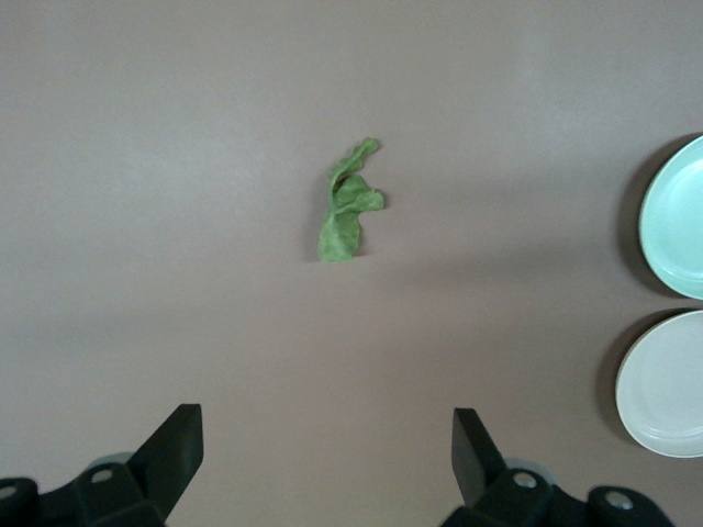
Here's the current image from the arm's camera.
What's the camera depth reading for the spot at column 566, row 235?
about 19.8in
What's the depth of the mint plate located at column 677, row 220 in this frame?
about 19.3in
please estimate depth for the spot at column 465, row 339
about 20.9in
Let me know the depth of the beige-pink plate located at column 664, row 385.
about 21.1in
distance from camera to the spot at column 593, row 396?
about 21.5in
what's the real distance the spot at column 151, row 290 to the spot at column 465, row 339
about 15.4in
How far from the mint plate located at column 677, row 220 is the spot at column 322, row 132?
about 16.7in
